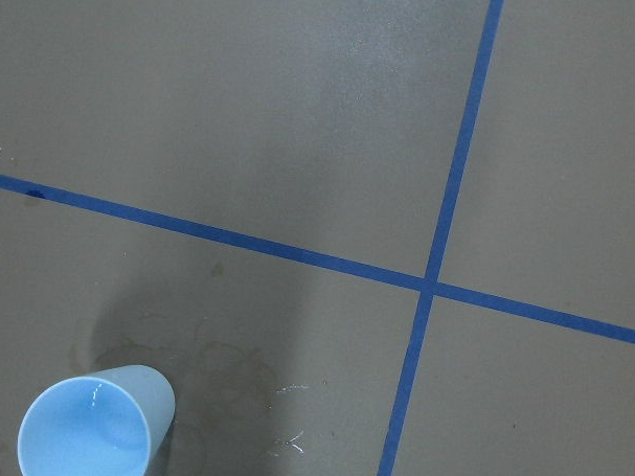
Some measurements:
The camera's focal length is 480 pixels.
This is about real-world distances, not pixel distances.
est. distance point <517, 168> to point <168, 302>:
275 mm
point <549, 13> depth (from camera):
361 mm
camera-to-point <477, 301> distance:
354 mm
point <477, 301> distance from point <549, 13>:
223 mm
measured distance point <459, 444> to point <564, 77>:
280 mm
